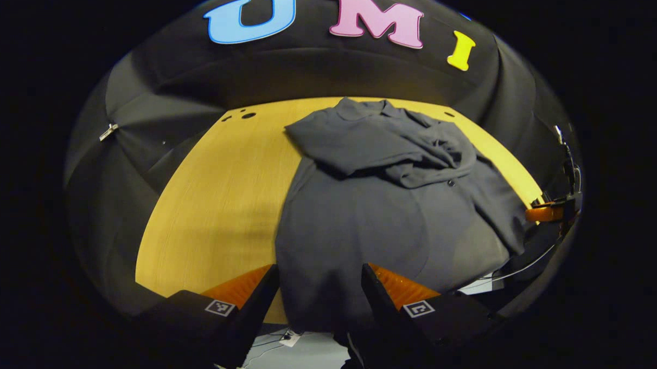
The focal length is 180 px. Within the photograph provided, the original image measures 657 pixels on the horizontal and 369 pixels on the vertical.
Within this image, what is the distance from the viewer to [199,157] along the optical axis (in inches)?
14.17

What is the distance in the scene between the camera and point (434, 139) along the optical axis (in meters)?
0.343

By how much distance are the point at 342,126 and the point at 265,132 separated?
209 mm

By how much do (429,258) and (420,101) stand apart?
790 mm

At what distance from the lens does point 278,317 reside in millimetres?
132

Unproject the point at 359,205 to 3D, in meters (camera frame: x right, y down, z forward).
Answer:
(0.045, 0.034, 0.245)

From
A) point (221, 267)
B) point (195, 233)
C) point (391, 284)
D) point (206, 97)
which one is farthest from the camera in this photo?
point (206, 97)

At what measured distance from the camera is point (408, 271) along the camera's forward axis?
17.1cm

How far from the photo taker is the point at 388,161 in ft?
0.861

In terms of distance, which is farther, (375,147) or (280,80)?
(280,80)

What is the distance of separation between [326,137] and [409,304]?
32.0cm

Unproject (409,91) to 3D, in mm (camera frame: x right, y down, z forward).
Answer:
(361, -466, 603)

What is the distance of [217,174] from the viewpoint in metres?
0.308

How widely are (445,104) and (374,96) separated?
41.8 cm

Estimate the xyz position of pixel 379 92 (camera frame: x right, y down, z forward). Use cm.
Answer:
(21.8, -44.2, 61.9)

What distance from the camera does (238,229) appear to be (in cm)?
21.7

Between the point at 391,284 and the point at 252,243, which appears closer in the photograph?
the point at 391,284

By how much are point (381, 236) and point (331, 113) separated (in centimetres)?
44.0

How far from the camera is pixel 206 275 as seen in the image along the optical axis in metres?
0.159

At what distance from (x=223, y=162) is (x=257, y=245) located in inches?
9.86

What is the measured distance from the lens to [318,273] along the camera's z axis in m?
0.175

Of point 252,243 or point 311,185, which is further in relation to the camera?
point 311,185

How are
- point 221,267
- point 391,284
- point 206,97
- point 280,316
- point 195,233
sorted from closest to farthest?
point 391,284 → point 280,316 → point 221,267 → point 195,233 → point 206,97
